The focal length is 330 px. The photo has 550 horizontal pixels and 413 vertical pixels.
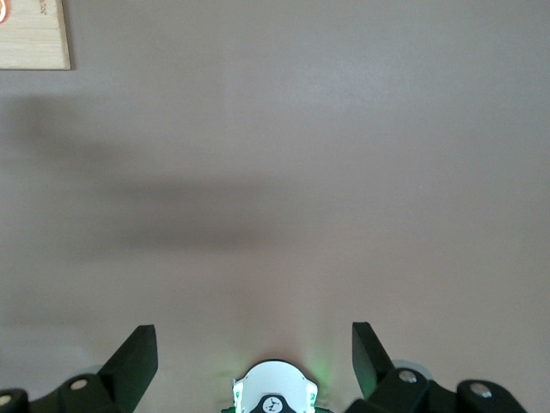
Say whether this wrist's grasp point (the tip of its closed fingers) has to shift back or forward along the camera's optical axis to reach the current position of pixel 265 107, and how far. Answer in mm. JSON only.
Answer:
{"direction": "forward", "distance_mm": 439}

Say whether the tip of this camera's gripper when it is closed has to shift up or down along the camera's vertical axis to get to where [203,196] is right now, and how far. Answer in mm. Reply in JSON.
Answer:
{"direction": "up", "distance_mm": 82}

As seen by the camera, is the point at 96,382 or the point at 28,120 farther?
the point at 28,120

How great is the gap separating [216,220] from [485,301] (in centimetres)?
57.6

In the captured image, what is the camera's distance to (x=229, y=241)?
67.0cm

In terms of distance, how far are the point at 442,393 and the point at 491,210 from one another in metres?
0.643

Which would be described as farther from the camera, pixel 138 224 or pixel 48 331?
pixel 48 331

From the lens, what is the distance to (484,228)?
2.109ft

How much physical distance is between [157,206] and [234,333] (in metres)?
0.318

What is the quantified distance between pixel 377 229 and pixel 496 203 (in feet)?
0.749

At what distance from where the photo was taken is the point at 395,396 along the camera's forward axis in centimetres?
9.5

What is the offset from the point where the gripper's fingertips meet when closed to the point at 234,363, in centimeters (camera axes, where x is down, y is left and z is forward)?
(28.9, 8.6, 57.9)

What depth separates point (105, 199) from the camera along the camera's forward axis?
2.156ft

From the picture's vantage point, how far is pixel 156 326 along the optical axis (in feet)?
2.382

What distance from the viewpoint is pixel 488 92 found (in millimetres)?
582

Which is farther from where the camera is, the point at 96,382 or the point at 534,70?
the point at 534,70

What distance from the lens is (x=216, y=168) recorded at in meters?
0.634

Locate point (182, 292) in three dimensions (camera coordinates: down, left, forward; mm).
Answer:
(180, 200, 703)

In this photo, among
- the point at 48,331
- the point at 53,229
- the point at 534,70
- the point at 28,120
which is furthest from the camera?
the point at 48,331

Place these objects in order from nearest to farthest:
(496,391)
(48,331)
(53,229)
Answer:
(496,391)
(53,229)
(48,331)

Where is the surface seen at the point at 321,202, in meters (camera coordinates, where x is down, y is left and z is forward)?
(-0.010, -0.086, 0.643)

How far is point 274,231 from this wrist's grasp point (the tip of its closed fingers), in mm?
497

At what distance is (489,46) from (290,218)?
0.459 m

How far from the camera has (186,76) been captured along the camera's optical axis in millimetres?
594

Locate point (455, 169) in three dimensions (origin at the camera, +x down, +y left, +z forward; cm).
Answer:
(-7.1, -33.2, 61.7)

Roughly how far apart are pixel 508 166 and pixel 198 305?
2.191 feet

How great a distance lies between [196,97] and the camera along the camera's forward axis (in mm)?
603
